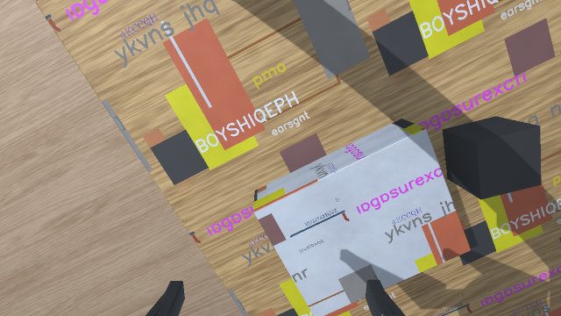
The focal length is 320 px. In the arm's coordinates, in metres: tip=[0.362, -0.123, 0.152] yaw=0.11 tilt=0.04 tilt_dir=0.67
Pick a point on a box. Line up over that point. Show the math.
Box: at (362, 217)
Spot straight below the gripper: (269, 164)
Error right in the picture ≈ 0.087 m
Error up in the picture ≈ -0.036 m
Picture right, in the arm's axes = (cos(yaw), sin(yaw)) = (cos(0.11), sin(0.11)) = (0.994, 0.110)
Picture up, in the arm's axes = (-sin(yaw), cos(yaw)) = (-0.110, 0.994)
Move = error right * picture right + error up * picture up = 0.087 * (0.994, 0.110) + (-0.036) * (-0.110, 0.994) = (0.090, -0.026) m
New position = tip + move = (0.362, -0.123) + (0.090, -0.026) = (0.452, -0.149) m
Distance to move = sqrt(0.090^2 + (-0.026)^2) = 0.094 m
Lined up before moving (within 0.02 m)? 0.094 >= 0.02, so no
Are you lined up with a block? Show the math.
Block: at (493, 156)
Spot straight below the gripper: (269, 164)
Error right in the picture ≈ 0.200 m
Error up in the picture ≈ 0.022 m
Picture right, in the arm's axes = (cos(yaw), sin(yaw)) = (cos(0.11), sin(0.11)) = (0.994, 0.110)
Picture up, in the arm's axes = (-sin(yaw), cos(yaw)) = (-0.110, 0.994)
Move = error right * picture right + error up * picture up = 0.200 * (0.994, 0.110) + 0.022 * (-0.110, 0.994) = (0.196, 0.044) m
New position = tip + move = (0.362, -0.123) + (0.196, 0.044) = (0.558, -0.079) m
Distance to move = sqrt(0.196^2 + 0.044^2) = 0.201 m
Lined up (within 0.02 m)? 0.201 >= 0.02, so no
